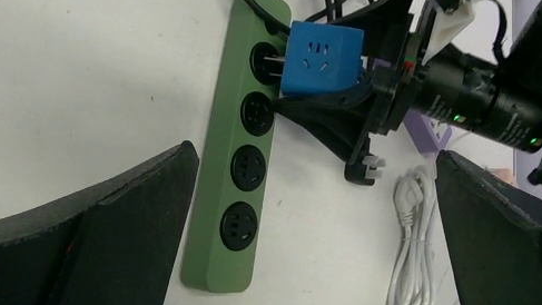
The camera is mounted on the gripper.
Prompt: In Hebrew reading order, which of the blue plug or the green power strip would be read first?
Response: the blue plug

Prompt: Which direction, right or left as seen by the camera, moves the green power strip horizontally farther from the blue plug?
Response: left

